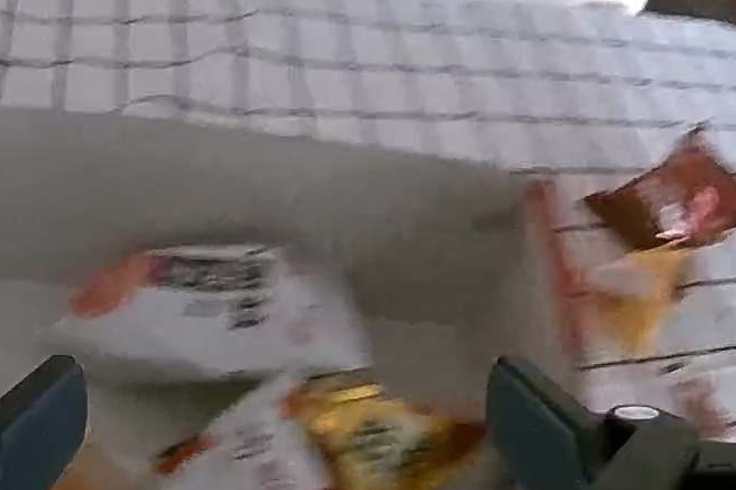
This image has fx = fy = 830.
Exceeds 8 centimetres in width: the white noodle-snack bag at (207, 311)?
no

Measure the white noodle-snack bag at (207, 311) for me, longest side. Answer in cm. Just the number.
12.0

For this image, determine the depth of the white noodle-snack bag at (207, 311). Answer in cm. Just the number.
32.7

